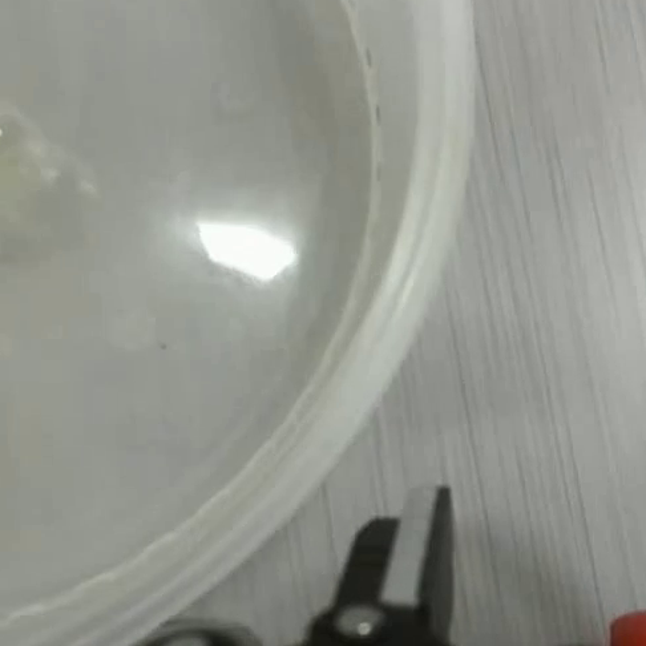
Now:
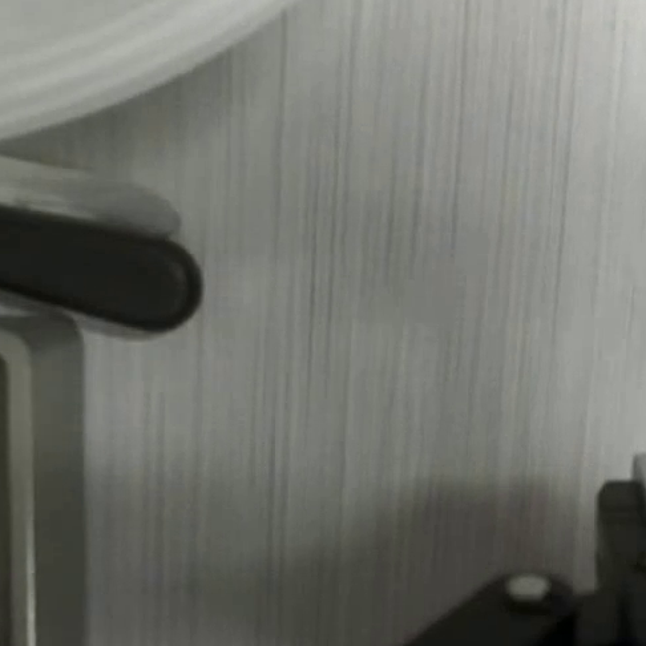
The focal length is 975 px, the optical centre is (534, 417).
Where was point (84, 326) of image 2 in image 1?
out of view
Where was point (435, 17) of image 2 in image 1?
[442, 421]
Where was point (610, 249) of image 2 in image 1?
[640, 574]
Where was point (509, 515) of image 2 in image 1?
out of view
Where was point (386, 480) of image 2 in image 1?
out of view
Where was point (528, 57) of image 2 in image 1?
[527, 432]
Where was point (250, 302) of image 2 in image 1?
out of view
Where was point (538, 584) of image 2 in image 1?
on the gripper
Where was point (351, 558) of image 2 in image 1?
out of view
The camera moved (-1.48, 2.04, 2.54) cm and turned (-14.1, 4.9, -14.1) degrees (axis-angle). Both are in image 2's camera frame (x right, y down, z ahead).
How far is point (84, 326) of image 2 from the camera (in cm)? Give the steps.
Match in image 1: out of view, so can't triangulate
Estimated depth ≈ 21.6 cm
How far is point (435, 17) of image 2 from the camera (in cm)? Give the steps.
Match in image 1: (442, 421)
Lens distortion: small
With the camera's turn undone = (442, 421) rotated by (14.1, -4.9, 14.1) degrees = (385, 143)
Disparity in y = 143 − 17 = 126 px
Pixels from centre = 143 − 417 = -274 px
Depth = (focal length × move down − pixels from centre × move ahead) ÷ disparity = (975 × 2.04 − (-274) × 2.54) ÷ 126 = (1989 − (-695.96)) ÷ 126 = 2684.96 ÷ 126 = 21.3 cm
